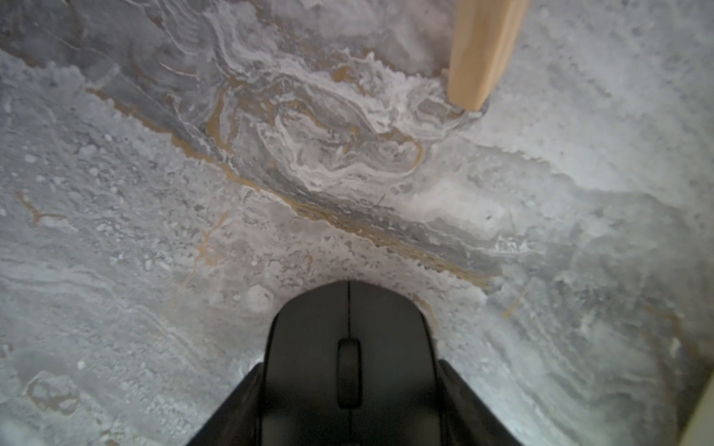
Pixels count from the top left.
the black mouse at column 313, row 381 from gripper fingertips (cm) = 2.6
